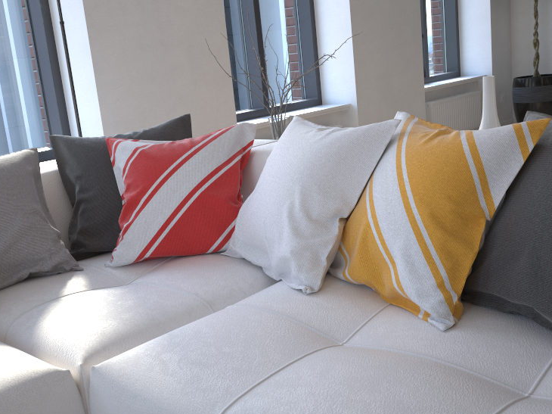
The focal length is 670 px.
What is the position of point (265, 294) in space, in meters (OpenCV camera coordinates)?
(-0.03, 0.23, 1.76)

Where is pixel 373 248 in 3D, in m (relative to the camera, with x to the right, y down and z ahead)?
(0.23, 0.10, 1.63)

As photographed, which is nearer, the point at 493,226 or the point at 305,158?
the point at 493,226

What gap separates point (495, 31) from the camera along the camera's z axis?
22.4 feet

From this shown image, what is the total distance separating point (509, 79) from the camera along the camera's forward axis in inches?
281

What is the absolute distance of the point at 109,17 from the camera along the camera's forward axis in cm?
356

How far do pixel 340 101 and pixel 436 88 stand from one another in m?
1.33

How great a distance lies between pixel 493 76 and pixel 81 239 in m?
1.45

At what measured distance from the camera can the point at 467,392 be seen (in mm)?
1190

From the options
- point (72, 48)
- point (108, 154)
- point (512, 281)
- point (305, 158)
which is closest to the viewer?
point (512, 281)

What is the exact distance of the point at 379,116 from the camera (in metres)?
5.47

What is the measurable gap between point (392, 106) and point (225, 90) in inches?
74.4

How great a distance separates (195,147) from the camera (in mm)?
2215

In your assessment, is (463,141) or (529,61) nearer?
(463,141)

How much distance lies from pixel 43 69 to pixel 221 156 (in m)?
2.00

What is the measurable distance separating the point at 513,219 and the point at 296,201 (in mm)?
564

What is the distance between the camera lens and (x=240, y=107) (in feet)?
16.3

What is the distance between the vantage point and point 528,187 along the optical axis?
4.76ft

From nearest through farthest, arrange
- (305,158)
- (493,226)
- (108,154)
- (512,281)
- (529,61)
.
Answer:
(512,281) → (493,226) → (305,158) → (108,154) → (529,61)

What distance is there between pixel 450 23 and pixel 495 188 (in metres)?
5.91

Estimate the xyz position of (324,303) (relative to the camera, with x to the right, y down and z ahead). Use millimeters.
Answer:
(117, 235, 1645)

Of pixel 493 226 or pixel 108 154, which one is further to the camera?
pixel 108 154

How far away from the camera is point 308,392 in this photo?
1.23 meters
